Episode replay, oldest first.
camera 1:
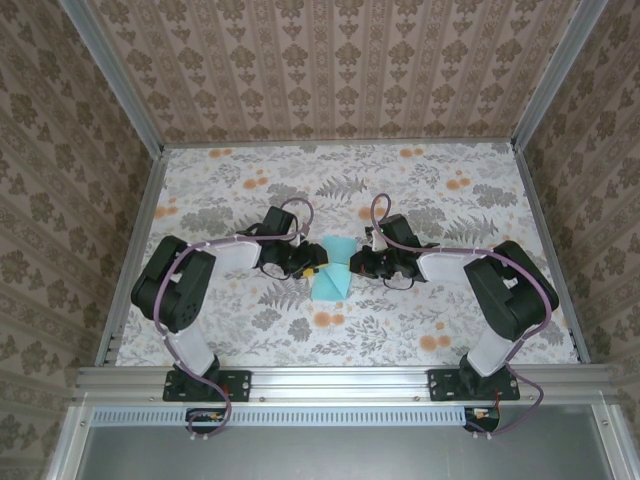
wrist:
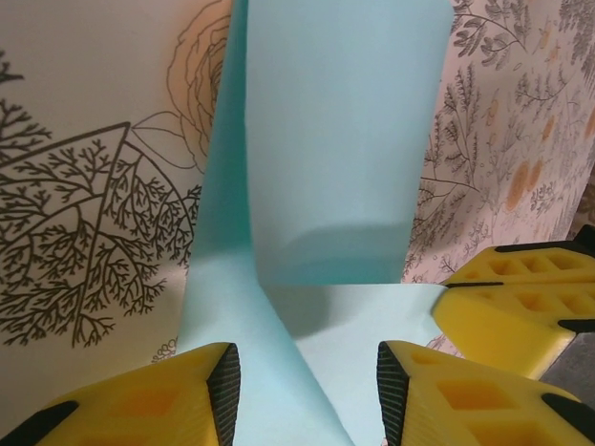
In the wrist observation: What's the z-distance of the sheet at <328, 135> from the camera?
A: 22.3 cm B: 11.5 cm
B

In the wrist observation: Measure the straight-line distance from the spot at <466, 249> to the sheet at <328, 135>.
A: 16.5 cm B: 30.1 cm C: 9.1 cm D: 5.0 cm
A

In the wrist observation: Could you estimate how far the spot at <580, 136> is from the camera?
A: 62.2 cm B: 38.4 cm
B

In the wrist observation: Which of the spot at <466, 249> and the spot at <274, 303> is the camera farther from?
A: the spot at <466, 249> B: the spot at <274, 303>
A

